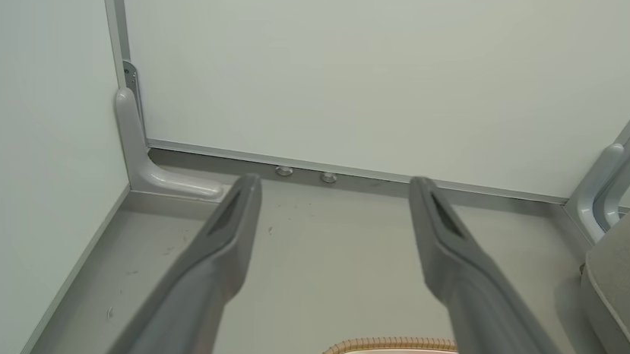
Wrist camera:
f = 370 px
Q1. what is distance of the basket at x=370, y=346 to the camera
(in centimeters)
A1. 40.9 centimeters

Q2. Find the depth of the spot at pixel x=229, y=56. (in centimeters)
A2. 62.2 centimeters

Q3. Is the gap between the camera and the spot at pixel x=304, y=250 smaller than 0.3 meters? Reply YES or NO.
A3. NO

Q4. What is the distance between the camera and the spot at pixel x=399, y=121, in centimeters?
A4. 70.0 centimeters

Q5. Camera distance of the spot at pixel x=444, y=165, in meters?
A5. 0.764 meters

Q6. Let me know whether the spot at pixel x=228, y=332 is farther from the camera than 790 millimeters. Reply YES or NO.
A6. NO

